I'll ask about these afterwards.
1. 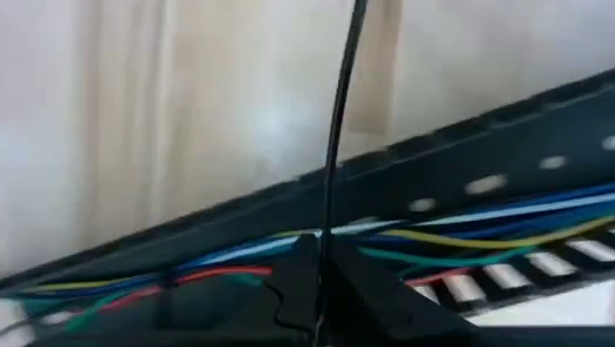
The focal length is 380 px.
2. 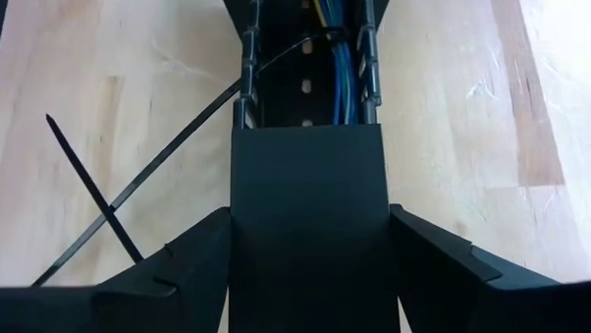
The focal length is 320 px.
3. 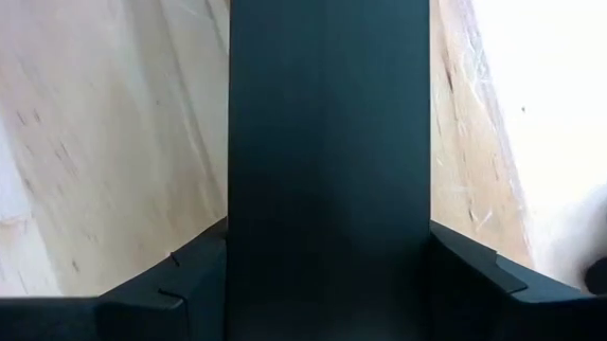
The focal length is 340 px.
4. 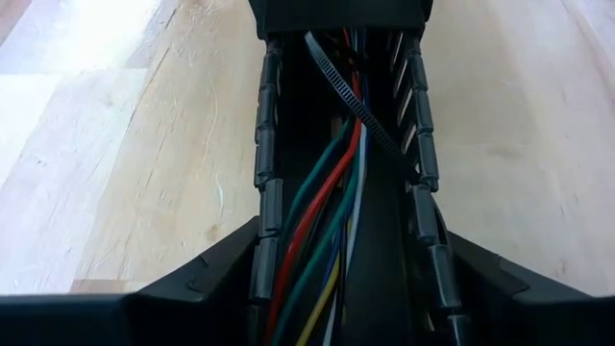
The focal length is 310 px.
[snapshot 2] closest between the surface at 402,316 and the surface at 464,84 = surface at 402,316
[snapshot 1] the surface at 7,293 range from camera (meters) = 0.167
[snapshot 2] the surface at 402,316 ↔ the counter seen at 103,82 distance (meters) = 0.175
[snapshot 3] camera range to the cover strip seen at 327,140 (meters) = 0.080
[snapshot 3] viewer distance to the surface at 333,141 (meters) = 0.080
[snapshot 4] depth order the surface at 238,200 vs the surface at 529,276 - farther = surface at 238,200
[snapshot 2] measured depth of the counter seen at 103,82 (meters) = 0.157
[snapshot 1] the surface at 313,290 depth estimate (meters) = 0.071
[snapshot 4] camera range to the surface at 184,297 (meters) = 0.055
